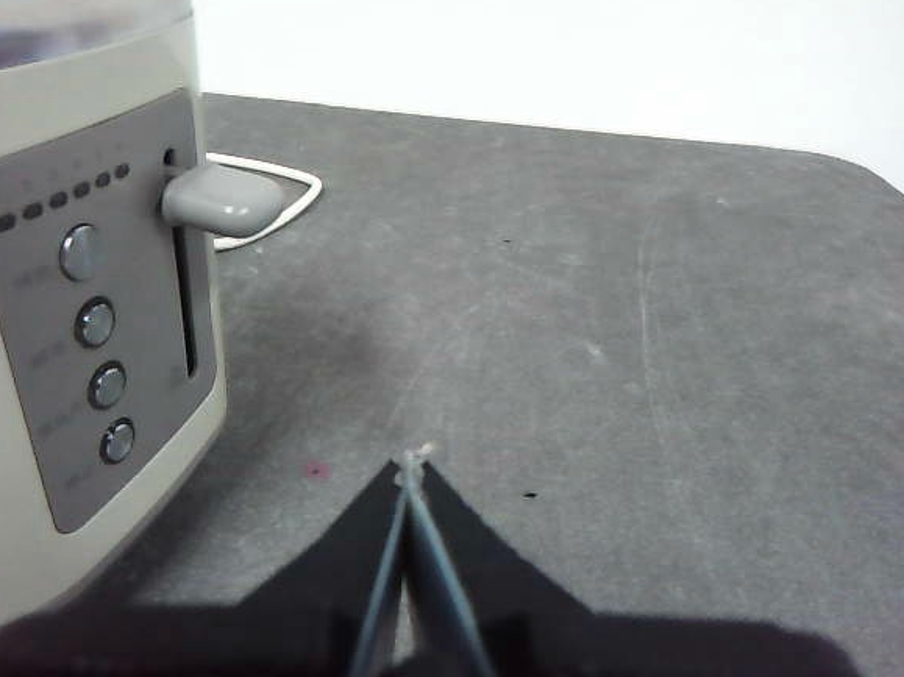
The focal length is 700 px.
Tell me how much farther the gripper must advance to line up with the toaster near <69, 398>. In centimetres, please.
Answer: roughly 5.0 centimeters
Which direction and how far sideways to align the fingertips with the grey button near <117, 440> in centimetres?
Answer: 8.8 centimeters left
If the hand keeps moving straight where it points, how far until the fingertips are level with the grey button near <117, 440> in centimetres?
Answer: roughly 6.6 centimeters
In order to align with the toaster near <69, 398>, should the arm translate left or right?
Answer: left
